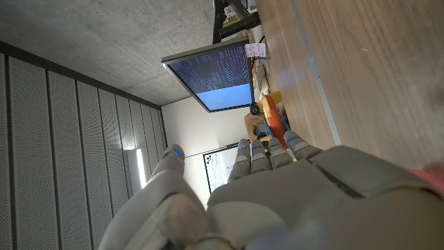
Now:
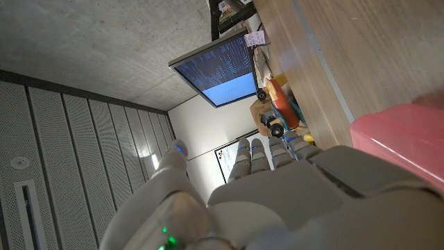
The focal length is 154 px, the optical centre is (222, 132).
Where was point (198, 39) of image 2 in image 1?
[201, 40]
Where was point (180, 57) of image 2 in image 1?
[175, 55]
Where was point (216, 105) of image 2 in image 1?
[210, 110]
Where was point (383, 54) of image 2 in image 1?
[395, 100]
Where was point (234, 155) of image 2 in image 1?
[222, 163]
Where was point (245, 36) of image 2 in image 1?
[246, 46]
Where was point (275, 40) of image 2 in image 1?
[275, 56]
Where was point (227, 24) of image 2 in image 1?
[229, 30]
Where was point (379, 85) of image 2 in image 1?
[384, 135]
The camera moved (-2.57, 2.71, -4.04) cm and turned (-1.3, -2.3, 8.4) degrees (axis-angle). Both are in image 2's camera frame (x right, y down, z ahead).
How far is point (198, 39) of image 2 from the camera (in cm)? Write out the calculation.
Match in image 1: (201, 40)
Lens distortion: small, but non-square pixels can throw off triangulation
Depth by eye ~ 145.4 cm
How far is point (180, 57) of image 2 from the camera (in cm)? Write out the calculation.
Match in image 1: (175, 55)
Lens distortion: small, but non-square pixels can throw off triangulation
Depth by eye ~ 67.9 cm
